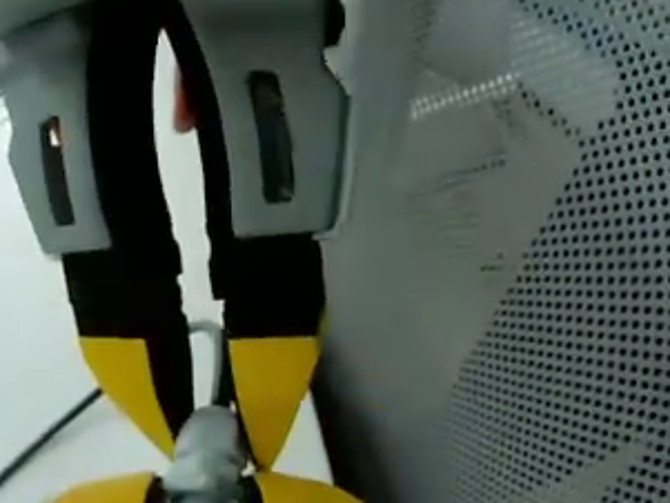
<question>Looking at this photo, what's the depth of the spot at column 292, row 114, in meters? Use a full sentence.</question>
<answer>The distance from the camera to the spot at column 292, row 114 is 0.086 meters.</answer>
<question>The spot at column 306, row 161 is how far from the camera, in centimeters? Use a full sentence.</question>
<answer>The distance from the camera to the spot at column 306, row 161 is 8.9 centimeters.</answer>
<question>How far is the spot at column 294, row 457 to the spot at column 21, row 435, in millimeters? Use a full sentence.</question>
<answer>The real-world distance between the spot at column 294, row 457 and the spot at column 21, row 435 is approximately 187 millimeters.</answer>
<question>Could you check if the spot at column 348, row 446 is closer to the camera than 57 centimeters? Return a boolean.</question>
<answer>true</answer>
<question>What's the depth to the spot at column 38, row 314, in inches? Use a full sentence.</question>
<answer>Measured from the camera, the spot at column 38, row 314 is 12.6 inches away.</answer>
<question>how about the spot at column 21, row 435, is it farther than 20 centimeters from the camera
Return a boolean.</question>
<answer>true</answer>
